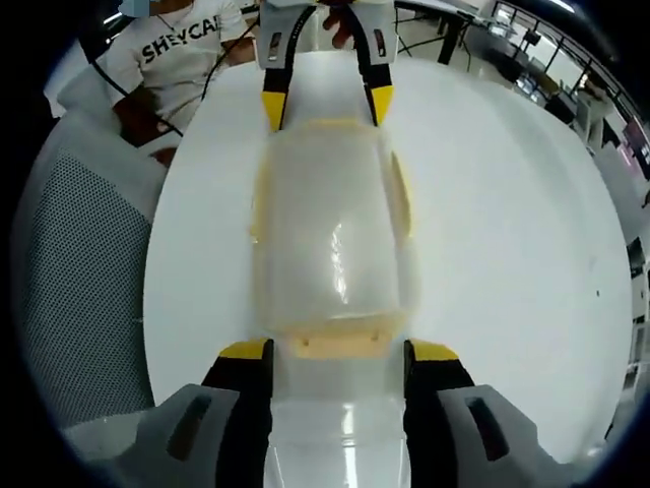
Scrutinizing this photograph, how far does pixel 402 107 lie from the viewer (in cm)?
20.6

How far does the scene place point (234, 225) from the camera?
15.4cm

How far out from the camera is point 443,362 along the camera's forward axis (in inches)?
3.05

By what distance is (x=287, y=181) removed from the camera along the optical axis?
166 millimetres

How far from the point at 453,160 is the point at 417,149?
4.0 centimetres

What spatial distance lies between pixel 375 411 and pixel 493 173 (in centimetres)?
25.1

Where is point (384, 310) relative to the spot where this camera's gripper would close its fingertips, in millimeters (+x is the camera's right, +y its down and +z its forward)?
(22, -14, 7)

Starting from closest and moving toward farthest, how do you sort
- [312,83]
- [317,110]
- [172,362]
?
[172,362], [317,110], [312,83]

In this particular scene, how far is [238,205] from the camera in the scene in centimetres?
16.0

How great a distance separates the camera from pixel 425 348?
0.091 meters

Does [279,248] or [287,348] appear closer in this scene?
[287,348]

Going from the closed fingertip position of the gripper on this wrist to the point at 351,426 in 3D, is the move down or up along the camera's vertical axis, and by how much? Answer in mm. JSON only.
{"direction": "down", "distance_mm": 66}

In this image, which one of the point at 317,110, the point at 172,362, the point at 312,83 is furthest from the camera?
the point at 312,83

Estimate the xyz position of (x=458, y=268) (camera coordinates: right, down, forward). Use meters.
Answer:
(0.096, 0.016, 0.144)

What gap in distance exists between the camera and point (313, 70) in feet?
0.778

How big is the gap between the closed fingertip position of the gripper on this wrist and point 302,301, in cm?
3.8

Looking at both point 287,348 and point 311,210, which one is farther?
point 311,210

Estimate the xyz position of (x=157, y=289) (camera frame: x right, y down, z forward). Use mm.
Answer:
(-150, 36, 137)

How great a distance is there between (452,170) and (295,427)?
0.827 ft

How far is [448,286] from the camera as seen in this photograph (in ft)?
0.460

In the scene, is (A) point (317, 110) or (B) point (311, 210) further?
(A) point (317, 110)

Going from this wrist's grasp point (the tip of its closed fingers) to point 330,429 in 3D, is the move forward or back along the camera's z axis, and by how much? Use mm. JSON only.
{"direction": "back", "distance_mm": 20}

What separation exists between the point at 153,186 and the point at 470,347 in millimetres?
338

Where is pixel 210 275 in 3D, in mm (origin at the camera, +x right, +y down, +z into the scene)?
(-91, 20, 142)

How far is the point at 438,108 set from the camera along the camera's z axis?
211 mm

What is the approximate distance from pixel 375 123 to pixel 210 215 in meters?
0.175

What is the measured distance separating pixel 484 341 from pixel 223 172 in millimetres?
266
